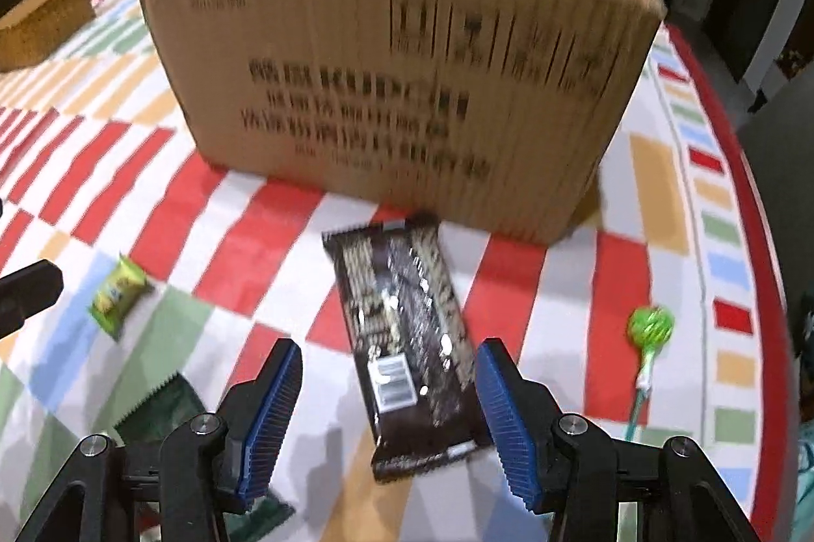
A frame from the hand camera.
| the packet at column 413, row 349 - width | 5 cm. |
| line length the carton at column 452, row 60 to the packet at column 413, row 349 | 12 cm. |
